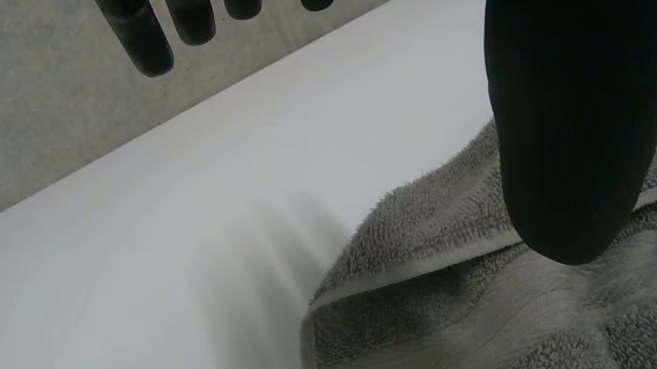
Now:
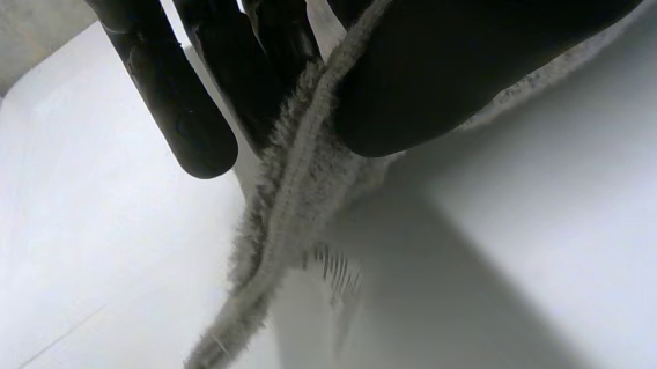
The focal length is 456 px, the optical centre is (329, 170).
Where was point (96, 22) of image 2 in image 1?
[54, 184]
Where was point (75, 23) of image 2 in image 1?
[31, 183]
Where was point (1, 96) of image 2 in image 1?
out of view
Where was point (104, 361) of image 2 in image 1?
out of view
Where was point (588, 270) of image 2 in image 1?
out of view
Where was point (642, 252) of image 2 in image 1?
out of view
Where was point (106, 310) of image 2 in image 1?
out of view
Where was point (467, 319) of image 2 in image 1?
out of view
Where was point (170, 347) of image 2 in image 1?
out of view
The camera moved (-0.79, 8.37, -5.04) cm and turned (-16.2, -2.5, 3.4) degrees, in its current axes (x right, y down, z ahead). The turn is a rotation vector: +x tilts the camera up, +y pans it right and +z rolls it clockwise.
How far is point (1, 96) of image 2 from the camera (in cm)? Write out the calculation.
Match in image 1: out of view, so can't triangulate
Depth ≈ 66.4 cm
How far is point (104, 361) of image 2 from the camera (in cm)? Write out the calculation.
Match in image 1: out of view, so can't triangulate
Depth ≈ 26.4 cm
